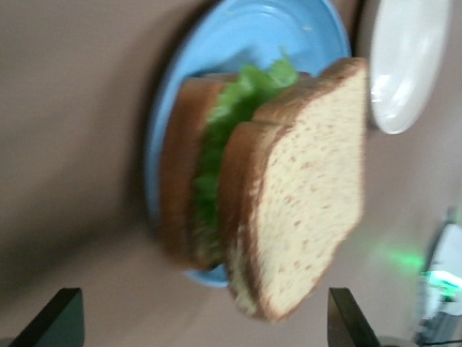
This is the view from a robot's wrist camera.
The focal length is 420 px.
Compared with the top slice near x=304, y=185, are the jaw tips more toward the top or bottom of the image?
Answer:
The jaw tips are nearer the bottom of the image than the top slice near x=304, y=185.
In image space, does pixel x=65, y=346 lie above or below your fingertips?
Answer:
Pixel x=65, y=346 appears below the fingertips in the picture.
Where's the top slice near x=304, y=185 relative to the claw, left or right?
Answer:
Looks like right.
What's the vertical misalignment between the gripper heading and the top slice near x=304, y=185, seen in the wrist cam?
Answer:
3.5 centimeters up in the wrist view.
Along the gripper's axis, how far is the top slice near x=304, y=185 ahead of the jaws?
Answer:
That'd be 4.8 centimeters.
